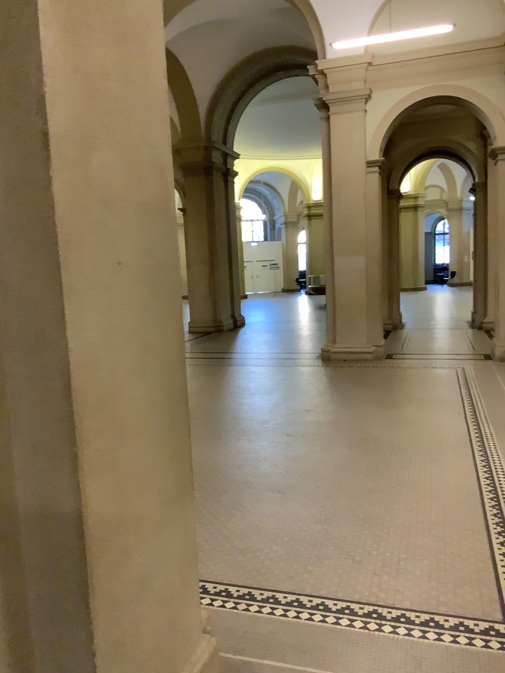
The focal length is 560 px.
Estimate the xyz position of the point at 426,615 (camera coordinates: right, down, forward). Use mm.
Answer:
(789, 1292, 2523)

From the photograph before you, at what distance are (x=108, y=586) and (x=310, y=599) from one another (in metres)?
1.48

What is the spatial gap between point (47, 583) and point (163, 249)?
984 mm

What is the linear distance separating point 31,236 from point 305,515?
2783 mm

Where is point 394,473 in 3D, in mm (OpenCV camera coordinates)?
(1070, 1078, 4180)

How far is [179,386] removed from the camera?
1.95 metres

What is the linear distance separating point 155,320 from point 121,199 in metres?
0.39

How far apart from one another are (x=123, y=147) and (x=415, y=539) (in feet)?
8.81

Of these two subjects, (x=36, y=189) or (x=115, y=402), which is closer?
(x=36, y=189)

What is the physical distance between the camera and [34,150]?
1.31 metres

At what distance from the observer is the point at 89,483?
4.66ft

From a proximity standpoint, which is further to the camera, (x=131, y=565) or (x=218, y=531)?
(x=218, y=531)

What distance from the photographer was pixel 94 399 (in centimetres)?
146

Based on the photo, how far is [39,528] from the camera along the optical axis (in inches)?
56.3

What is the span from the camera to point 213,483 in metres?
4.16

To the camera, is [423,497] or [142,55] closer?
[142,55]

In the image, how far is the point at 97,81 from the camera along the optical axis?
147cm

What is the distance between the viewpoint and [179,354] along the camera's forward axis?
193 cm

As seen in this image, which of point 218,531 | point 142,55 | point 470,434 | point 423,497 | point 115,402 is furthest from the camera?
point 470,434

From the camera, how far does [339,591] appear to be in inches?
108

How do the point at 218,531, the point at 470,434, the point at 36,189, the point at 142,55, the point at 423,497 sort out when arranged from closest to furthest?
the point at 36,189
the point at 142,55
the point at 218,531
the point at 423,497
the point at 470,434

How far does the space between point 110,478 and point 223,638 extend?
1.35 metres

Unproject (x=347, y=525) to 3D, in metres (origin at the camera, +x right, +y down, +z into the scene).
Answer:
(0.58, 1.20, 3.40)
